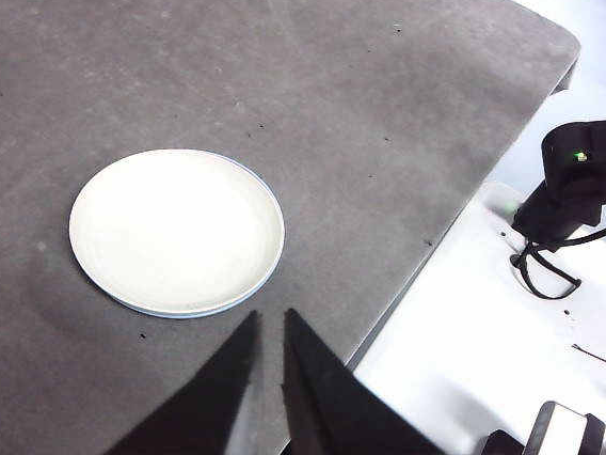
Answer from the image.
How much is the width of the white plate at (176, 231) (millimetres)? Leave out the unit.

211

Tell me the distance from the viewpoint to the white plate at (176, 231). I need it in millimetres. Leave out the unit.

500

